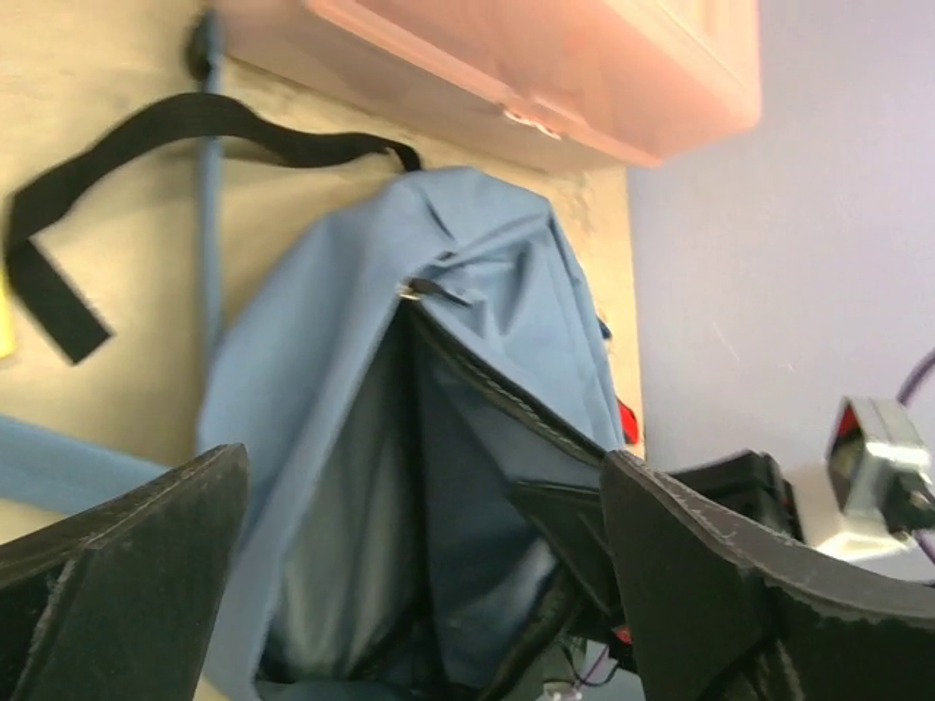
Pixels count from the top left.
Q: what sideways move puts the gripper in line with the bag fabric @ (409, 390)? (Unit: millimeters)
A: 24 mm to the left
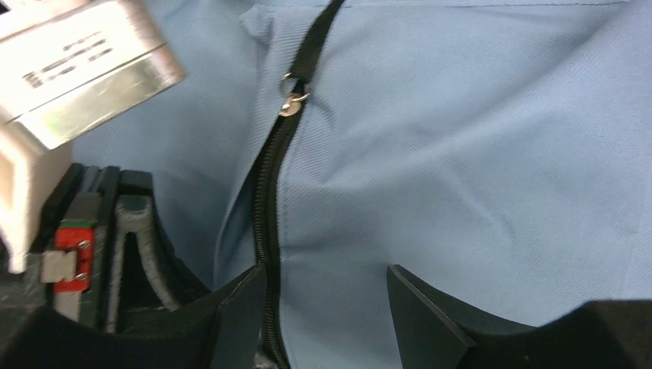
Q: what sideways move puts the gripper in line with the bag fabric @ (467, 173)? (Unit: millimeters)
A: 64 mm to the right
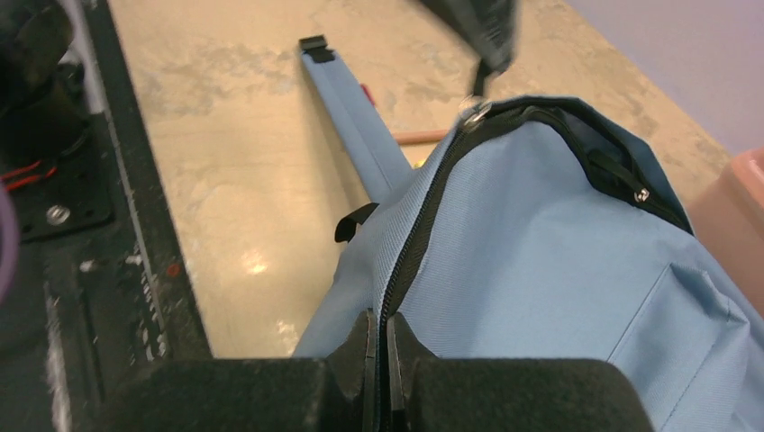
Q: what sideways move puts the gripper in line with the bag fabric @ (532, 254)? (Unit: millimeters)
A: 100 mm to the right
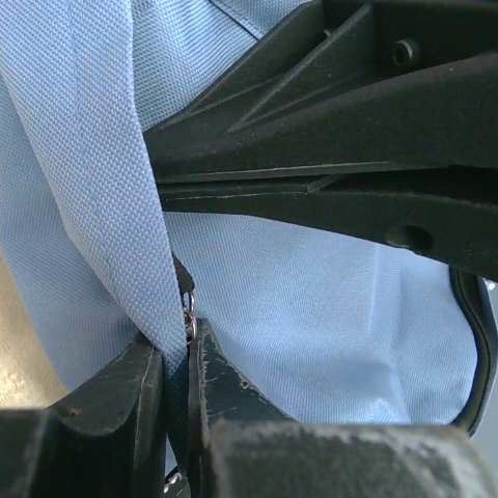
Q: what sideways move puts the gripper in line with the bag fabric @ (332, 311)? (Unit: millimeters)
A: 74 mm to the right
